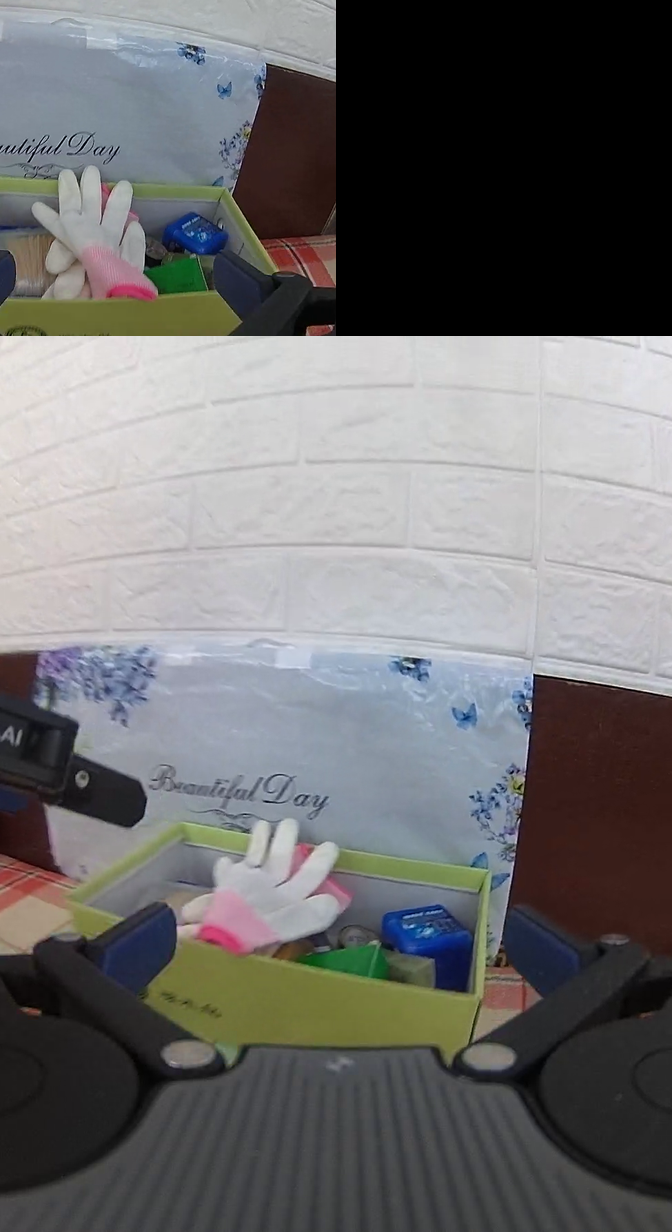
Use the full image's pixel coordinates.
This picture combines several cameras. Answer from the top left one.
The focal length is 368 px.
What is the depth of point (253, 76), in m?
0.373
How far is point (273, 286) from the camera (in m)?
0.101
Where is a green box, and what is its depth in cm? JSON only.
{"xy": [177, 274], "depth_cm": 33.7}
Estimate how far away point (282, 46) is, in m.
0.387
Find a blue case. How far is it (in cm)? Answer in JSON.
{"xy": [192, 232], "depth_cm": 39.7}
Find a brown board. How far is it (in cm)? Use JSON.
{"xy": [301, 157], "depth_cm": 44.4}
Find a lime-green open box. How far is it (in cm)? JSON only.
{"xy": [114, 318], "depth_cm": 27.8}
